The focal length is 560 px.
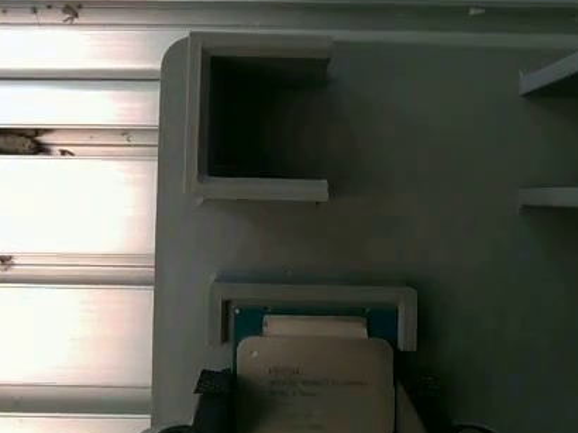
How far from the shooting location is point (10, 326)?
17.2cm

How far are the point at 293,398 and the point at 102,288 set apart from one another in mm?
67

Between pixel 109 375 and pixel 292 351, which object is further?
pixel 109 375

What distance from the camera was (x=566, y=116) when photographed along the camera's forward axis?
0.164 meters

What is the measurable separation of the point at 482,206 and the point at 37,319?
0.139 meters

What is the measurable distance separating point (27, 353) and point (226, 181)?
0.312 ft

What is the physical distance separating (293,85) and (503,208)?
0.236 ft

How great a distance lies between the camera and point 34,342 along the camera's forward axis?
172 millimetres

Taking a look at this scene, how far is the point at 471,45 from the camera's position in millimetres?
164

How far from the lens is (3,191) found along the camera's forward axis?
0.169 m

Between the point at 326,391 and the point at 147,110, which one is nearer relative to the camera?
the point at 326,391

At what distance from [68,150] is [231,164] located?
0.055 metres

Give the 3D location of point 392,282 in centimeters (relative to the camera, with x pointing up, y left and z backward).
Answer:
(-1.9, -3.0, -16.6)

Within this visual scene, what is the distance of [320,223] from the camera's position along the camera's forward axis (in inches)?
6.49

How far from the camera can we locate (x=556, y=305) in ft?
0.552

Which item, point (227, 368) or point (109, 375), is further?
point (109, 375)

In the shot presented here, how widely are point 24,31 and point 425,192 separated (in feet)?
0.431

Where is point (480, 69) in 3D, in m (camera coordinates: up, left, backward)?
(0.044, -0.057, -0.163)

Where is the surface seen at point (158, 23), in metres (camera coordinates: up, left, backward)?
(0.060, 0.041, -0.169)

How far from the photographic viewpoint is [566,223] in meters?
0.167

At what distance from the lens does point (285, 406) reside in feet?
0.489
